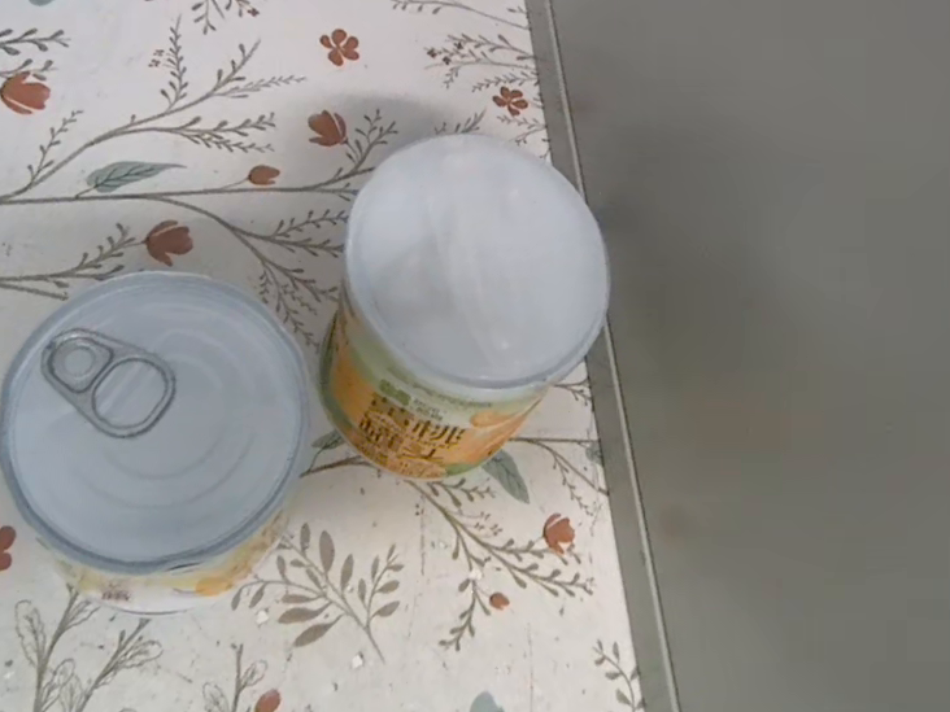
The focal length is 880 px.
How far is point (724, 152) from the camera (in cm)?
25.5
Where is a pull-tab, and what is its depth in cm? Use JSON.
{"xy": [79, 361], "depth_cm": 22.2}
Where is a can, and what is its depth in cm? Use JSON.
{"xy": [157, 383], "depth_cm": 22.6}
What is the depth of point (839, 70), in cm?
21.0
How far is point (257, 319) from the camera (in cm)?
24.1
